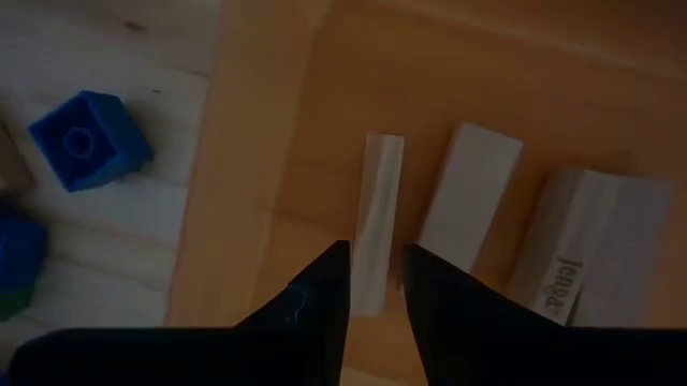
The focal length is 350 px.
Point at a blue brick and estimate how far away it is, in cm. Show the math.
Location: (87, 135)
Opposite edges: (52, 166), (129, 118)
Span in the image = sqrt((129 - 52)^2 + (166 - 118)^2) = 91 px
True span: about 3.7 cm
Depth = focal length * true span / span in the image = 350 * 3.7 / 91 = 14.2 cm
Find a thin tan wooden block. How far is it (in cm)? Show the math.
Location: (370, 252)
Opposite edges: (363, 314), (386, 135)
Span in the image = sqrt((386 - 363)^2 + (314 - 135)^2) = 180 px
True span: about 7.2 cm
Depth = focal length * true span / span in the image = 350 * 7.2 / 180 = 14.0 cm
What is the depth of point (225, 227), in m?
0.17
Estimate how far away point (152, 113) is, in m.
0.16
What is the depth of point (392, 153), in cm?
12.9
